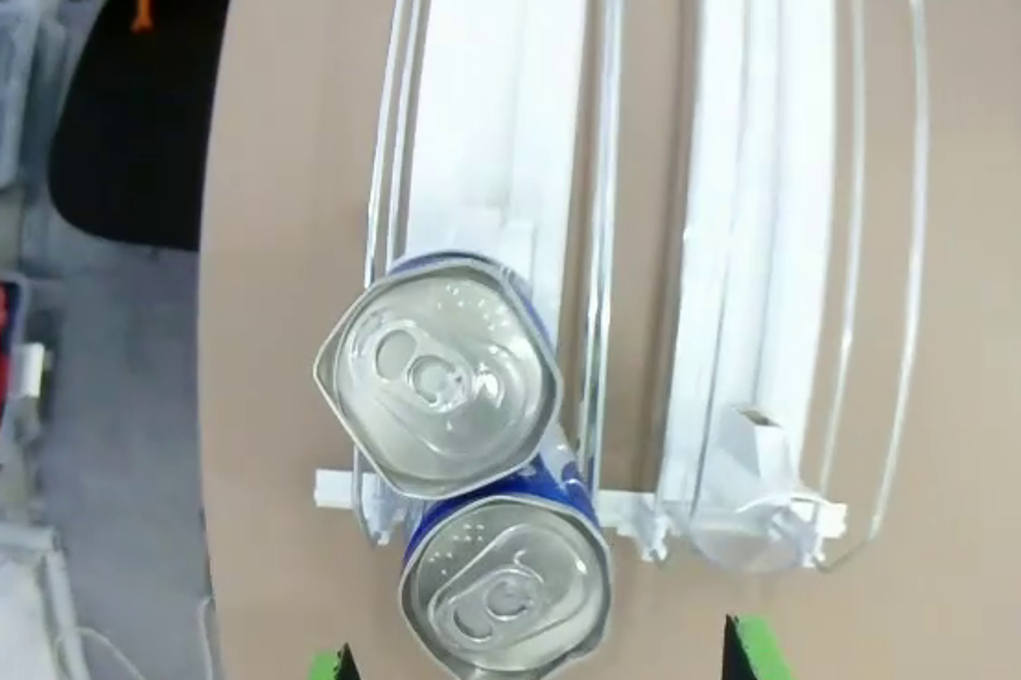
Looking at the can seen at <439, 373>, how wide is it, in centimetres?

roughly 4.9 centimetres

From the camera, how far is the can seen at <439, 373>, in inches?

Close to 5.6 inches.

